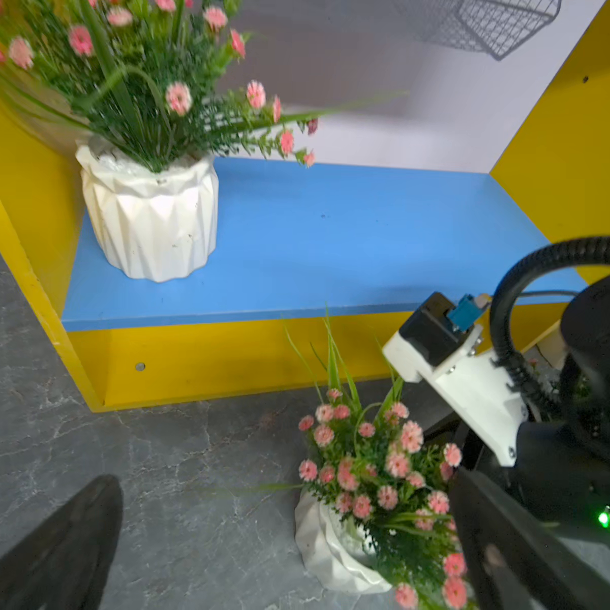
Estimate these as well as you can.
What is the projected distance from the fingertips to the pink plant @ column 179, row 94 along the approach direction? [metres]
0.10
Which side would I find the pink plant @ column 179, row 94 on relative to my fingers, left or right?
left
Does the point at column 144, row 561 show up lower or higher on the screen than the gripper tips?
Lower.
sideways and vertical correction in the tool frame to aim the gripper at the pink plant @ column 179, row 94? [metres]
left: 0.04, then up: 0.10
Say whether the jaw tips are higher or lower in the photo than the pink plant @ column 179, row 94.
Lower.
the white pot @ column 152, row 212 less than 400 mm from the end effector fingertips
Yep.
